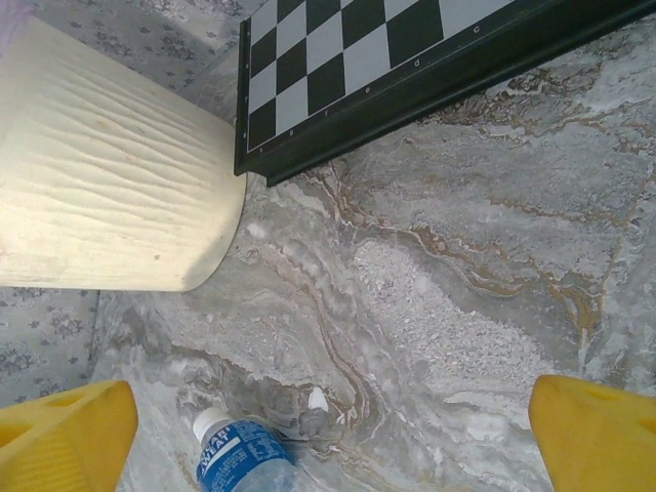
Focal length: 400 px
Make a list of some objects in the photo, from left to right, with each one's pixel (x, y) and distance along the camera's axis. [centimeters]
- plastic water bottle: [237, 455], 29.0 cm
- black and white chessboard: [314, 73], 32.5 cm

